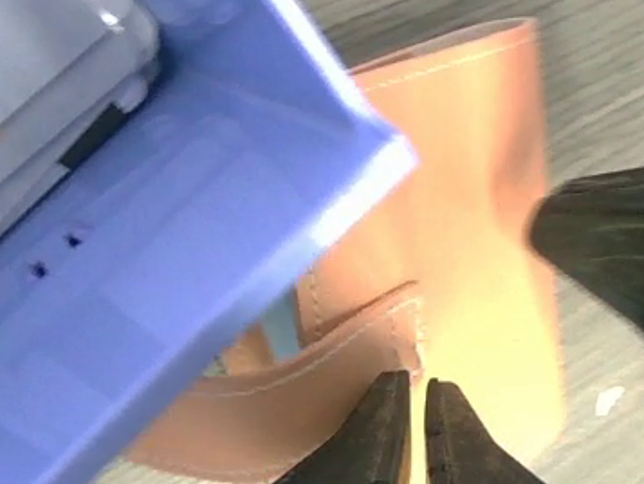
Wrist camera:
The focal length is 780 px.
- If I'm looking through this camera, how far away is the spot at pixel (531, 365)? No need to be exact. Reply in plain English.
- The spot at pixel (531, 365) sits 0.17 m from the camera.
- Let me check the distance from the spot at pixel (531, 365) to the spot at pixel (273, 158). No need to be exact. Reply in plain English.
- The segment joining the spot at pixel (531, 365) and the spot at pixel (273, 158) has a length of 0.10 m.
- Is the spot at pixel (515, 441) in excess of 0.4 m from the lens? True or false?
- false
- How far into the scene is the spot at pixel (273, 158), counting from the camera? No need to be exact. Reply in plain English.
- The spot at pixel (273, 158) has a depth from the camera of 0.09 m.
- How far is the spot at pixel (471, 470) from where the picture was taken? No need to be exact. Reply in plain English.
- The distance between the lens and the spot at pixel (471, 470) is 0.09 m.
- If I drew a straight line from the spot at pixel (471, 470) to the spot at pixel (83, 342), how long would it be? No need to be exact. Reply in plain English.
- The distance separating the spot at pixel (471, 470) and the spot at pixel (83, 342) is roughly 0.05 m.
